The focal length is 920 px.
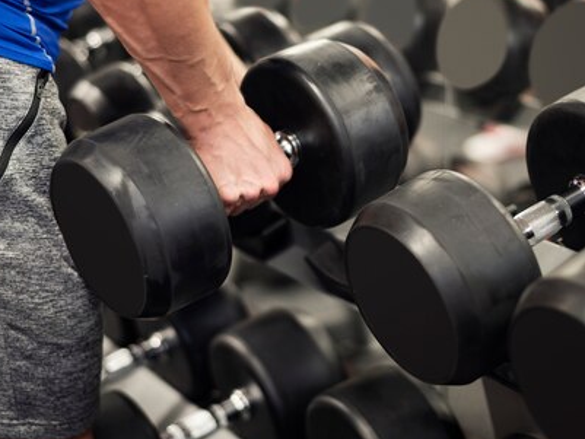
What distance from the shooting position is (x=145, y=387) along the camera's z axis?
1.74 meters

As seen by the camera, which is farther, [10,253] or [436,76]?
[436,76]

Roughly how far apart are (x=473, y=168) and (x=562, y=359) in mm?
1543

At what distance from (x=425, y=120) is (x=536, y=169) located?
1145mm

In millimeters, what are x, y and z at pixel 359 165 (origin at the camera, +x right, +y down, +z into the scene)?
(81, -65, 1102)

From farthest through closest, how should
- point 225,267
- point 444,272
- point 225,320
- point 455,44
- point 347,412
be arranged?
point 455,44, point 225,320, point 347,412, point 225,267, point 444,272

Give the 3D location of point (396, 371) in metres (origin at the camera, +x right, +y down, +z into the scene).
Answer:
(0.14, 0.21, 1.25)

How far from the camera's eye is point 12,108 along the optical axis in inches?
39.1

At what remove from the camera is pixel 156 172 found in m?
0.95

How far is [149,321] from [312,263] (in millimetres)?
424

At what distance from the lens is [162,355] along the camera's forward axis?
5.32 feet

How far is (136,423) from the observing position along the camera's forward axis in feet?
4.45

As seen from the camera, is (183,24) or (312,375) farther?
(312,375)

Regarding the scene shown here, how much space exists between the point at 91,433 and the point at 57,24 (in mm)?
538

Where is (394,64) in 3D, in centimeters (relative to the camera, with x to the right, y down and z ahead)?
(15, -23, 136)

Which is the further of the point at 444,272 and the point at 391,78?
the point at 391,78

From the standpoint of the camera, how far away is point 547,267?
108cm

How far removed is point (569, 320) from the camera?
71 centimetres

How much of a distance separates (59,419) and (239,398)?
0.39 meters

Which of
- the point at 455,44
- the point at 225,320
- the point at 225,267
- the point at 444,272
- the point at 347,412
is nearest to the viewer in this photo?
the point at 444,272

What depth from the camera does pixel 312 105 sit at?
1.10 meters

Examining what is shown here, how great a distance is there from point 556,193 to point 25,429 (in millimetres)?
670

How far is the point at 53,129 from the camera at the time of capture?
103cm
